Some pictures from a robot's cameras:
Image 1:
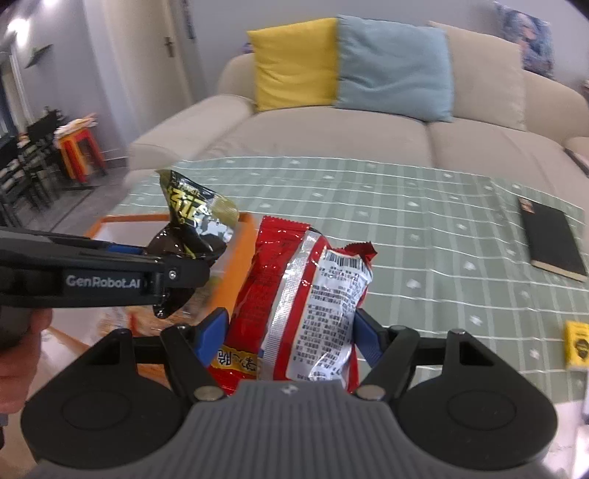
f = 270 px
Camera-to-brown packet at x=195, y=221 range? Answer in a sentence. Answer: The brown packet at x=195, y=221 has a depth from the camera of 179mm.
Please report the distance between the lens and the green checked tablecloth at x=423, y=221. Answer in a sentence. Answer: In this image, the depth of the green checked tablecloth at x=423, y=221 is roughly 438mm.
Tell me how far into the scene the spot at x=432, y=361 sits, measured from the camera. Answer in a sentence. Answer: The spot at x=432, y=361 sits 79mm from the camera.
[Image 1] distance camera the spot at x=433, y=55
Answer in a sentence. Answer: The estimated depth of the spot at x=433, y=55 from the camera is 688mm.
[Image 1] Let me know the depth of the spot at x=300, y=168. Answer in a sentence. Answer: Seen from the camera, the spot at x=300, y=168 lies at a depth of 627mm.
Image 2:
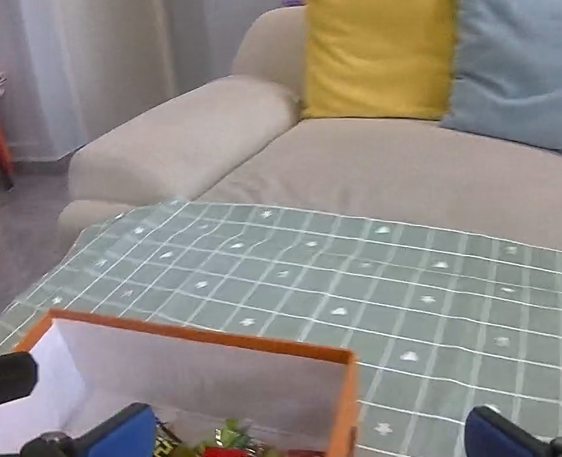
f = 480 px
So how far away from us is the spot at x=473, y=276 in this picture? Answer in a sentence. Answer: The depth of the spot at x=473, y=276 is 570mm.
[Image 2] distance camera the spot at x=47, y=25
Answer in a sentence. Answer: From the lens, the spot at x=47, y=25 is about 1996mm away.
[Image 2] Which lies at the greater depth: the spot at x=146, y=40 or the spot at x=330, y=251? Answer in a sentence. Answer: Of the spot at x=146, y=40 and the spot at x=330, y=251, the more remote from the camera is the spot at x=146, y=40.
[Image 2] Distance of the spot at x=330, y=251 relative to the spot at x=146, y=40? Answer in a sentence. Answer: The actual distance between the spot at x=146, y=40 and the spot at x=330, y=251 is close to 2524mm.
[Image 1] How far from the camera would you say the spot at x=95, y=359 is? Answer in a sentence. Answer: The depth of the spot at x=95, y=359 is 63mm.
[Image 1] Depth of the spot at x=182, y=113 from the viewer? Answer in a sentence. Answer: From where the picture was taken, the spot at x=182, y=113 is about 977mm away.
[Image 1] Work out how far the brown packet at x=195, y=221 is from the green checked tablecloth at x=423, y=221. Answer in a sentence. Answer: Taking depth into account, the brown packet at x=195, y=221 and the green checked tablecloth at x=423, y=221 are 393mm apart.
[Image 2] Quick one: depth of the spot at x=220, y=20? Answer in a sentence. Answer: The spot at x=220, y=20 sits 1558mm from the camera.
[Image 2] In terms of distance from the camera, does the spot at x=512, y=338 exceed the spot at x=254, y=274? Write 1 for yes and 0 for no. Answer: 0
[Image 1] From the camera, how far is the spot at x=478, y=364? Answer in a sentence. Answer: Along the camera's viewing axis, the spot at x=478, y=364 is 65mm out.
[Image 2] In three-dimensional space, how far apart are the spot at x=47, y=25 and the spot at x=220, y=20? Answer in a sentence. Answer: Going straight from the spot at x=47, y=25 to the spot at x=220, y=20 covers 1035mm.
